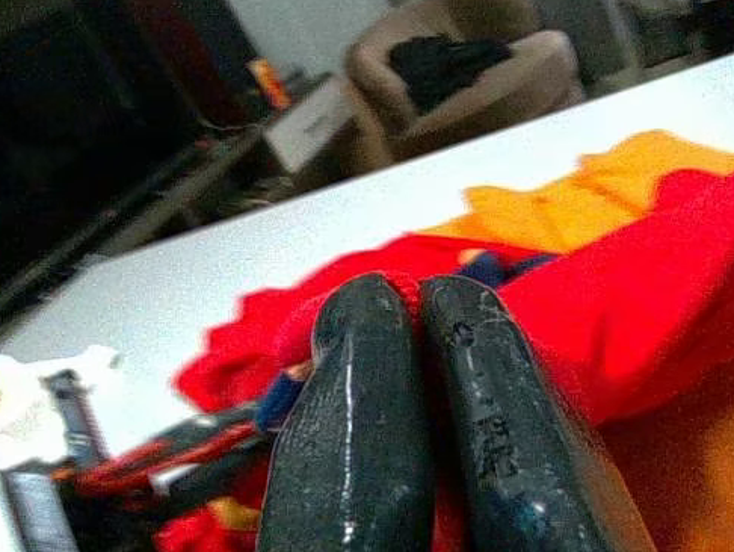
Operator: Measure the straight-line distance from the spot at [195, 486] to the spot at [618, 490]. Report lengths in cm.
Robot: roughly 23.0 centimeters
Operator: Is the spot at [405, 328] less than 4 centimeters from the camera? Yes or no?
Robot: no
Operator: Let me know the depth of the spot at [644, 156]. Report lengths in cm.
Robot: roughly 53.7 centimeters
Operator: What's the range from the camera to the spot at [568, 439] (cm)?
Robot: roughly 6.2 centimeters
